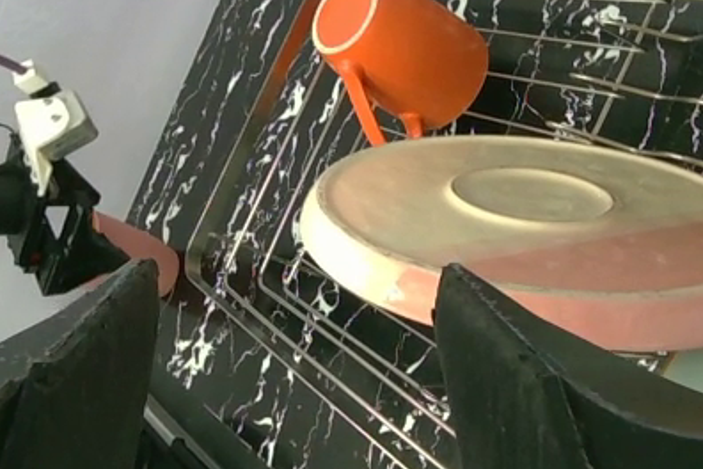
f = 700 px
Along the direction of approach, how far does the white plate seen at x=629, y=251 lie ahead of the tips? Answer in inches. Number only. 2.5
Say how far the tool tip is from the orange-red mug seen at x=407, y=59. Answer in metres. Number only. 0.314
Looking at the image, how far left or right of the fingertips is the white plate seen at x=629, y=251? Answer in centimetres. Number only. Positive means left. -12.5
